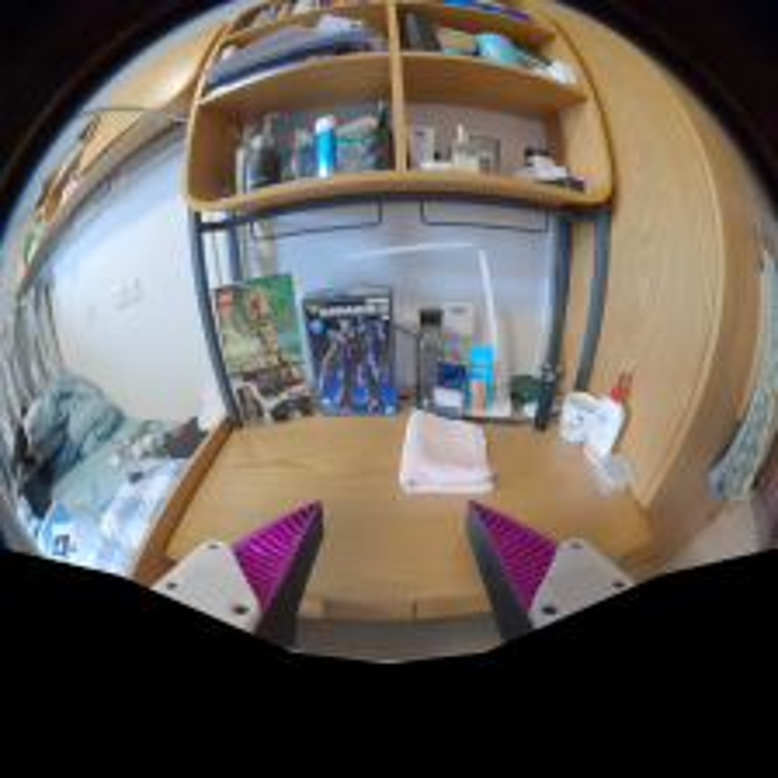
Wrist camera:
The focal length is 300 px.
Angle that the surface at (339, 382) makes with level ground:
88°
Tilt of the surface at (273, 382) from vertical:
5°
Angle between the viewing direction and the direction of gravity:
61°
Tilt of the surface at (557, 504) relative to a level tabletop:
0°
